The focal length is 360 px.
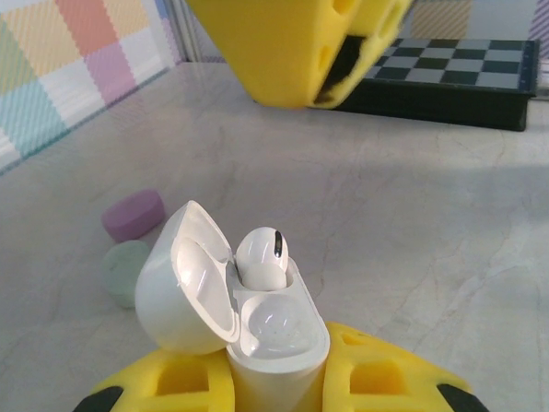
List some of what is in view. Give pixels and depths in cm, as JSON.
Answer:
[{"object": "purple pebble case", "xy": [134, 213], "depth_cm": 34.0}, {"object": "white charging case", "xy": [262, 344], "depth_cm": 7.1}]

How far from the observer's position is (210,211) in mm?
364

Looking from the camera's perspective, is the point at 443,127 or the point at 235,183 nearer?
the point at 235,183

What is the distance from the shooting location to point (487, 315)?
0.237 m

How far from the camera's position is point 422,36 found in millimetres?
611

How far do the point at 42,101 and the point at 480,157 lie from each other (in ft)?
1.998

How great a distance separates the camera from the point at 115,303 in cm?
29.0

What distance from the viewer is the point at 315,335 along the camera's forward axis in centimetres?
7.2

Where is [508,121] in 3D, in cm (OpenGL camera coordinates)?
(26.0, 9.4, -39.7)

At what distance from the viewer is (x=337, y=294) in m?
0.268

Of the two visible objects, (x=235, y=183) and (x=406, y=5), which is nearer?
(x=406, y=5)

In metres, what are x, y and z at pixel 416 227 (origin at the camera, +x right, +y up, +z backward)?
(0.122, -0.018, -0.309)

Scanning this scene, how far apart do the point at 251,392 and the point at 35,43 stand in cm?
64.6

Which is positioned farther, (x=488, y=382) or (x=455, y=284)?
(x=455, y=284)

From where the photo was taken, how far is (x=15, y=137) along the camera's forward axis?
1.730 feet

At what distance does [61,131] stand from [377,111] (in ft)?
1.629

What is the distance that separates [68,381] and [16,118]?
17.44 inches

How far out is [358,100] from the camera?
1.545ft
